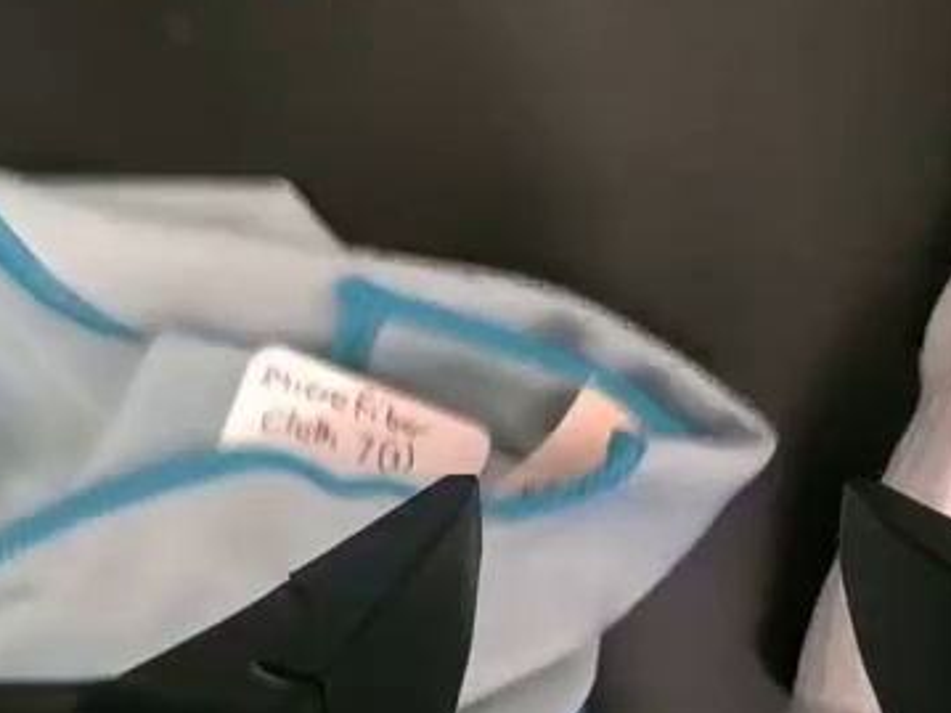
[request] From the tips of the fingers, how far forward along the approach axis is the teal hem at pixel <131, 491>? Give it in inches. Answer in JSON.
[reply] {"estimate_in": 1.8}
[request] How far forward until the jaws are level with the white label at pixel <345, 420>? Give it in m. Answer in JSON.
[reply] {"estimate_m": 0.051}
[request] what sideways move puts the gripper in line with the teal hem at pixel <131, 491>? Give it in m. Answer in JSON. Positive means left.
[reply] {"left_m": 0.097}
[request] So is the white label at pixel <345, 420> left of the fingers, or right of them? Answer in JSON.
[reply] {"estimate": "left"}
